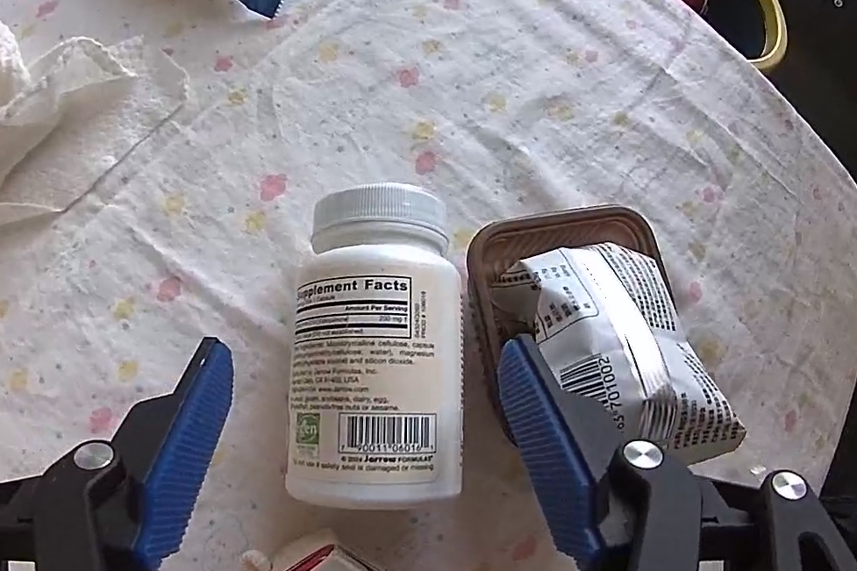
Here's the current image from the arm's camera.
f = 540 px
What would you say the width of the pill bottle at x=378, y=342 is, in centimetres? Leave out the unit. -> 4.3
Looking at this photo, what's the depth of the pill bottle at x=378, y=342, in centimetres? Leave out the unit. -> 12.4
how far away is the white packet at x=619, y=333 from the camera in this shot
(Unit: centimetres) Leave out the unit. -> 12.4
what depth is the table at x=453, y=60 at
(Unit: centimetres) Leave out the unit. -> 21.3
